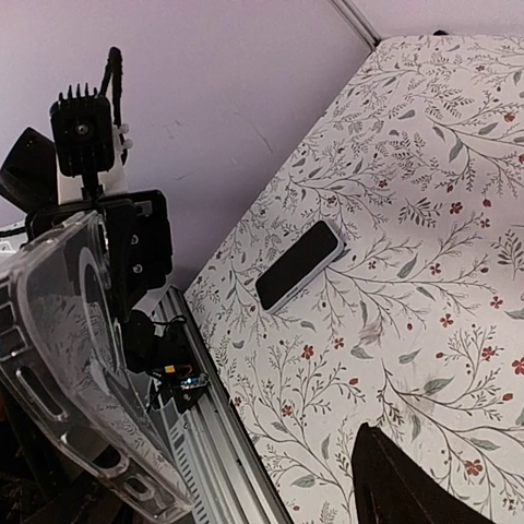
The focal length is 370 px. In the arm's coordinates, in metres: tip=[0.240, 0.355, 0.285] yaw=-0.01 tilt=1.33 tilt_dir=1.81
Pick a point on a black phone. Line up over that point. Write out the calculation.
Black phone: pixel (318, 248)
Spot straight below the gripper: (480, 480)
Gap right in the image ≈ -0.102 m
Gap up in the image ≈ 0.339 m
Image right, in the arm's axes = (cos(yaw), sin(yaw)) = (cos(-0.01), sin(-0.01)) = (1.000, -0.010)
Image up, in the arm's axes = (-sin(yaw), cos(yaw)) = (0.010, 1.000)
Move = gap right × image right + gap up × image up = -0.102 × (1.000, -0.010) + 0.339 × (0.010, 1.000) = (-0.099, 0.340) m
Goal = tip + move = (0.240, 0.355) + (-0.099, 0.340) = (0.141, 0.695) m
Distance to move = √((-0.099)² + 0.340²) = 0.354 m
Already lined up (within 0.02 m)? 0.354 ≥ 0.02, so no
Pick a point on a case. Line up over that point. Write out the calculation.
Case: pixel (46, 326)
Spot straight below the gripper: (480, 480)
Gap right in the image ≈ 0.010 m (measured in the arm's xy plane; from this camera angle, the point appears left of the landing spot)
Gap up in the image ≈ 0.007 m
Image right, in the arm's axes = (cos(yaw), sin(yaw)) = (cos(-0.01), sin(-0.01)) = (1.000, -0.010)
Image up, in the arm's axes = (-sin(yaw), cos(yaw)) = (0.010, 1.000)
Move = gap right × image right + gap up × image up = 0.010 × (1.000, -0.010) + 0.007 × (0.010, 1.000) = (0.010, 0.007) m
Goal = tip + move = (0.240, 0.355) + (0.010, 0.007) = (0.250, 0.362) m
Distance to move = √(0.010² + 0.007²) = 0.012 m
Already lined up (within 0.02 m)? 0.012 < 0.02, so yes
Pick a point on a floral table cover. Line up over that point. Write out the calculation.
Floral table cover: pixel (445, 163)
Spot straight below the gripper: (480, 480)
Gap right in the image ≈ 0.106 m (measured in the arm's xy plane; from this camera angle, the point appears left of the landing spot)
Gap up in the image ≈ 0.348 m
Image right, in the arm's axes = (cos(yaw), sin(yaw)) = (cos(-0.01), sin(-0.01)) = (1.000, -0.010)
Image up, in the arm's axes = (-sin(yaw), cos(yaw)) = (0.010, 1.000)
Move = gap right × image right + gap up × image up = 0.106 × (1.000, -0.010) + 0.348 × (0.010, 1.000) = (0.109, 0.347) m
Goal = tip + move = (0.240, 0.355) + (0.109, 0.347) = (0.349, 0.702) m
Distance to move = √(0.109² + 0.347²) = 0.364 m
Already lined up (within 0.02 m)? 0.364 ≥ 0.02, so no
